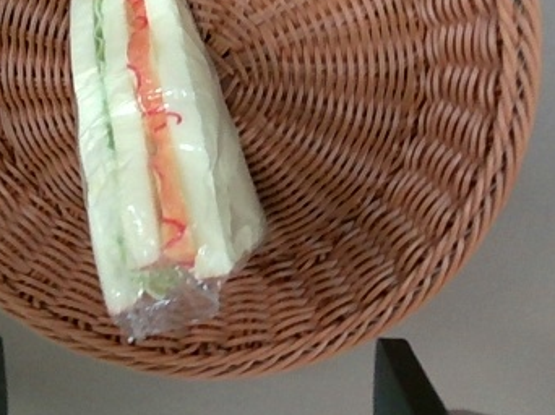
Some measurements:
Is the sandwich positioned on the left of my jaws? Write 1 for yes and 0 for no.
1
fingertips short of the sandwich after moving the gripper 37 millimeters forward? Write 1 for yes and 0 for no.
1
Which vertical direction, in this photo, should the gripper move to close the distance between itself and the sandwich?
Up.
